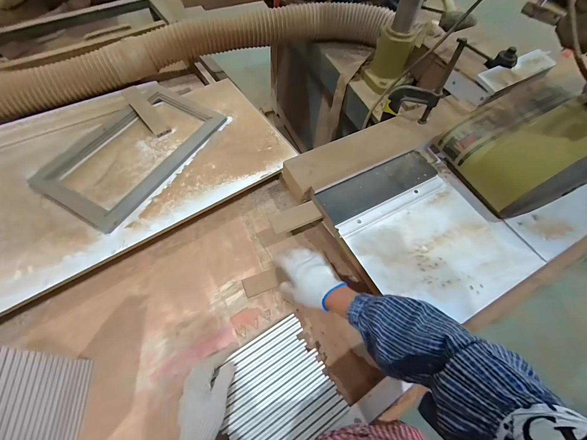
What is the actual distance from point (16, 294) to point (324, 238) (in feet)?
2.089

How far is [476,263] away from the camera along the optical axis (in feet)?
1.845

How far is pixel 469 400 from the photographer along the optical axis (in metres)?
0.267

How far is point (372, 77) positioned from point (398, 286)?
2.177ft

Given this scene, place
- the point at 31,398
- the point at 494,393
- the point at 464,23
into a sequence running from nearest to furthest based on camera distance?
the point at 494,393 → the point at 31,398 → the point at 464,23

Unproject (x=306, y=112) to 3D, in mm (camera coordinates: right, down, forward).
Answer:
(67, -571, 1492)

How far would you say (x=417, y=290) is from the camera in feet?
1.765

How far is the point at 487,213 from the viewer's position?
0.618 m

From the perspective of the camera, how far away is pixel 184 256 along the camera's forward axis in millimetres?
658

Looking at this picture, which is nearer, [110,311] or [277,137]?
[110,311]

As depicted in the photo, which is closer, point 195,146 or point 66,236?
point 66,236

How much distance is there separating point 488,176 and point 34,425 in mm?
901

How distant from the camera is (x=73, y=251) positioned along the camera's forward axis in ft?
1.931

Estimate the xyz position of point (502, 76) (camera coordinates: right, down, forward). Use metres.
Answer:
(0.509, -0.348, 0.684)

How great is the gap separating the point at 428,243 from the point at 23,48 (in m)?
1.718

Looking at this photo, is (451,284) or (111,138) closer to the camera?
(451,284)

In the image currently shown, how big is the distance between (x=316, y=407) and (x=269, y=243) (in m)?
0.349

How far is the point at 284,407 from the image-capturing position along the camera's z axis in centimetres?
48.9

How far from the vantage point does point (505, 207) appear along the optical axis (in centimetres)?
57.9

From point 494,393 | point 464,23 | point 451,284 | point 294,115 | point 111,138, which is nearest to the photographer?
point 494,393

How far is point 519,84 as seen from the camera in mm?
660

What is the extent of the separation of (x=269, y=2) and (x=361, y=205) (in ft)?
3.594

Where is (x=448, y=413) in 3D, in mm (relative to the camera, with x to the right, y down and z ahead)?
(158, 197, 288)
